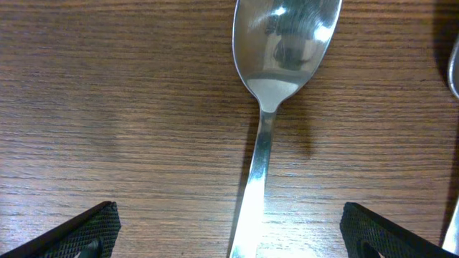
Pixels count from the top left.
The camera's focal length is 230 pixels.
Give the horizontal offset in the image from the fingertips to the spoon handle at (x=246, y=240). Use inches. Right by 0.4 in
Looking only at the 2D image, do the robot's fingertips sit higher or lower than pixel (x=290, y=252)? Higher
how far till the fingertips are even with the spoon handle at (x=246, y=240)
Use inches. 0.7 in
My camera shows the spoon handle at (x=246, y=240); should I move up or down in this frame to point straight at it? Down
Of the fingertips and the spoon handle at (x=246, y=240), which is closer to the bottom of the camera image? The spoon handle at (x=246, y=240)
